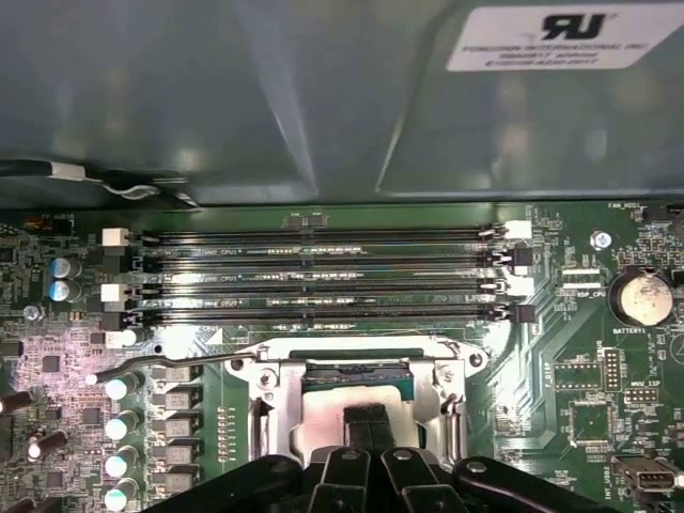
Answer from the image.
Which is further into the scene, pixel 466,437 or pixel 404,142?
pixel 466,437
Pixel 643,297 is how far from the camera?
0.162 m
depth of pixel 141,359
0.166 m
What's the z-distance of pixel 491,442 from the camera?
0.165 m
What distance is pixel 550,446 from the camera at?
0.165 m
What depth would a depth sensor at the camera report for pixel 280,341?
0.166 m
